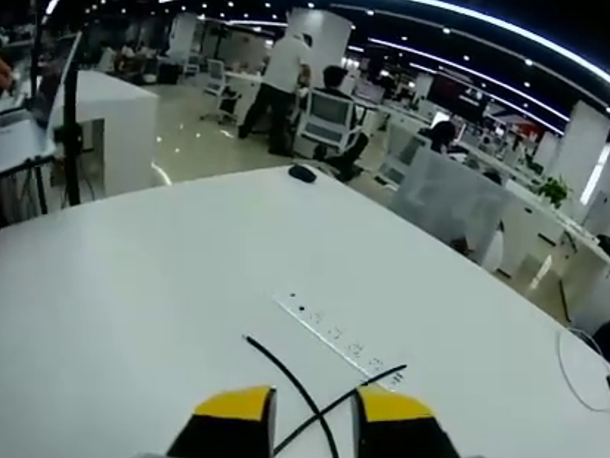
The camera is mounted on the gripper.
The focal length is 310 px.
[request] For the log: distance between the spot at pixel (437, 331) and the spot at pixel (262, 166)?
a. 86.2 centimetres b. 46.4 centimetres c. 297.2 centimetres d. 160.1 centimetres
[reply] c. 297.2 centimetres
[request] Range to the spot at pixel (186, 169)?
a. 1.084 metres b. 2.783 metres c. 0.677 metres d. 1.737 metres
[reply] b. 2.783 metres
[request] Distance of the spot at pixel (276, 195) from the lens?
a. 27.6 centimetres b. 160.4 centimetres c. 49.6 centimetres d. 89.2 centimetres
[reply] d. 89.2 centimetres
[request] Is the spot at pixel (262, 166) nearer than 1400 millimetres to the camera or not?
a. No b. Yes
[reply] a. No
